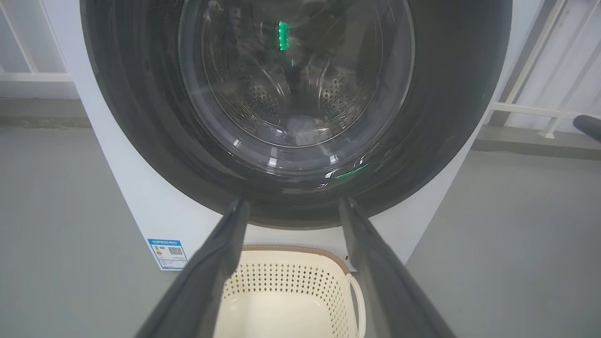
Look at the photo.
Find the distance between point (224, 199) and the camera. roughly 34.6 cm
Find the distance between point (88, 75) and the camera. roughly 27.7 cm
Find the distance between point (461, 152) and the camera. roughly 36.9 cm
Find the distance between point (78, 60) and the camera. roughly 26.7 cm
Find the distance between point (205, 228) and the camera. roughly 43.2 cm
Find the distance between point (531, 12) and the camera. roughly 25.7 cm
